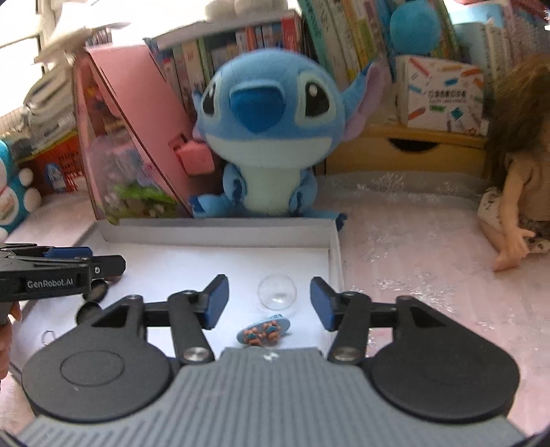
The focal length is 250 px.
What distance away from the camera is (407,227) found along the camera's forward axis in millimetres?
253

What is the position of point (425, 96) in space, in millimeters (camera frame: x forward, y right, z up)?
(251, 192, 152)

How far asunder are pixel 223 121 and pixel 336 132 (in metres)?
0.103

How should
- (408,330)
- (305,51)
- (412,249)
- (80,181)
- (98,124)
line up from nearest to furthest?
(408,330) < (412,249) < (98,124) < (305,51) < (80,181)

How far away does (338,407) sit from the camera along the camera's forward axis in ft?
0.128

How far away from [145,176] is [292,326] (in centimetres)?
23.0

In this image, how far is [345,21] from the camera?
10.47 inches

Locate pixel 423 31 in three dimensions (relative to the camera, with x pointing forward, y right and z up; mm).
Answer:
(208, 186, 229)

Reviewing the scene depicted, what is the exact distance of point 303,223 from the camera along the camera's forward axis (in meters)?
0.235

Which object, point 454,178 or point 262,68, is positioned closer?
point 262,68

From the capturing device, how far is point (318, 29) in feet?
0.882

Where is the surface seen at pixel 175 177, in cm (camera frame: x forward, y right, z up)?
(27.6, -10.9, 4.7)

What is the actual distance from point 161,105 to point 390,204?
30.5 cm

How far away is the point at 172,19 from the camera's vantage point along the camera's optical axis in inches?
15.91

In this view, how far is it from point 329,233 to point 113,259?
209mm

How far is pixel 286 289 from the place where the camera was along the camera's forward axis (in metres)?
0.210

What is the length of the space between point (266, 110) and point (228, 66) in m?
0.067

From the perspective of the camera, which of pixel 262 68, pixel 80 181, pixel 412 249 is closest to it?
pixel 262 68

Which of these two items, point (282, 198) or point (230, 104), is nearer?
point (230, 104)

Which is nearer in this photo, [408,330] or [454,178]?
[408,330]

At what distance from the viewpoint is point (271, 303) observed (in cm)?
20.1

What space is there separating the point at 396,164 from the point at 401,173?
14mm

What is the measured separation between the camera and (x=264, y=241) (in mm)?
250
